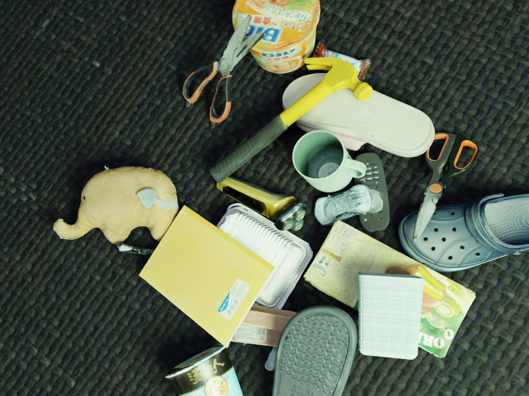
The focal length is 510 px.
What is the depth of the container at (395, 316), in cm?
72.4
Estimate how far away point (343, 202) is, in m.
0.830
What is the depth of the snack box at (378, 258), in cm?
80.3
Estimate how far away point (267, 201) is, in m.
0.840
